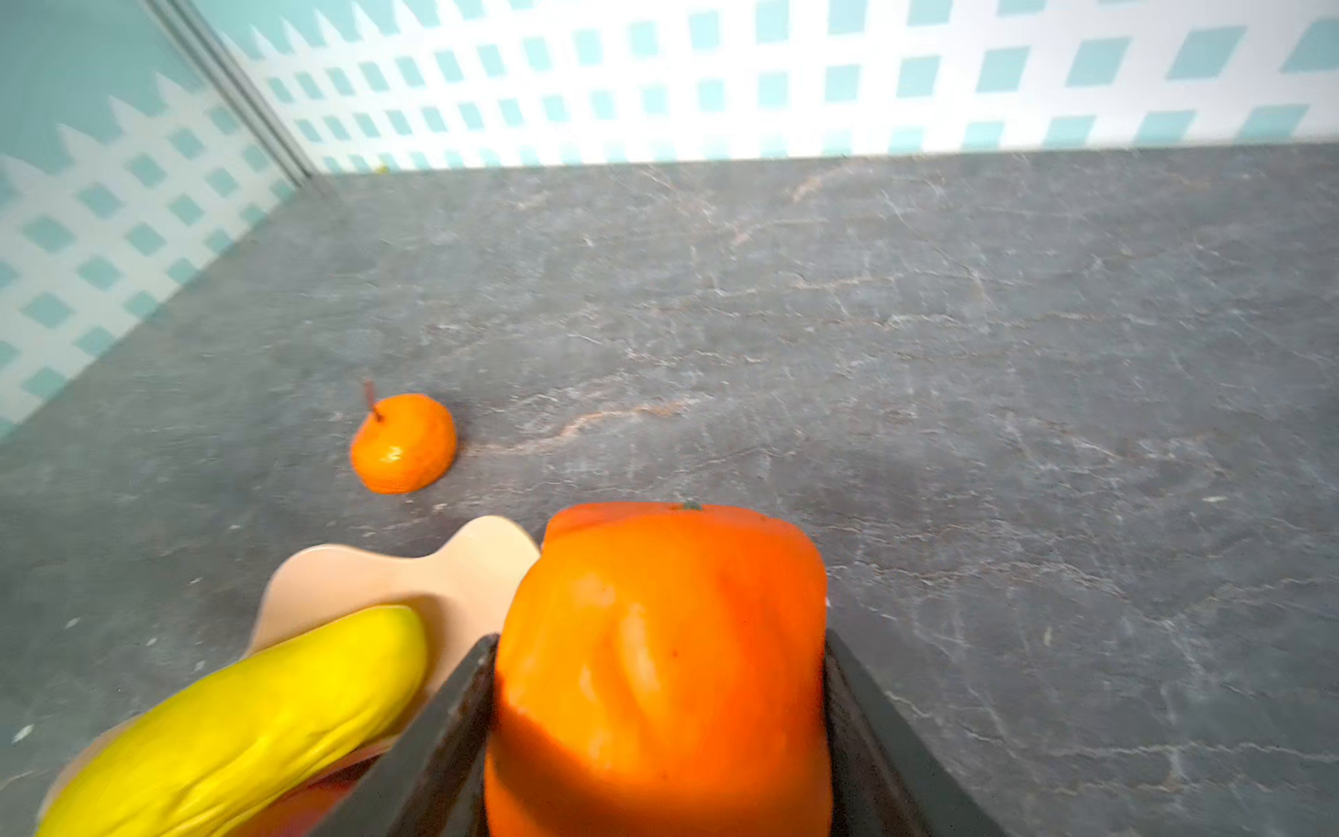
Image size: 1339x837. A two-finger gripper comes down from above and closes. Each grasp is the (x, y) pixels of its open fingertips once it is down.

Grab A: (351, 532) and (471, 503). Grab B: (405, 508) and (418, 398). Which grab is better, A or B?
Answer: B

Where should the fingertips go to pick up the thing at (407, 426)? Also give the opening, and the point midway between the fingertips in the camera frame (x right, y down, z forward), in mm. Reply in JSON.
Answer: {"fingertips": [[356, 506], [460, 402]], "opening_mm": 84, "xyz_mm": [-159, 31, 302]}

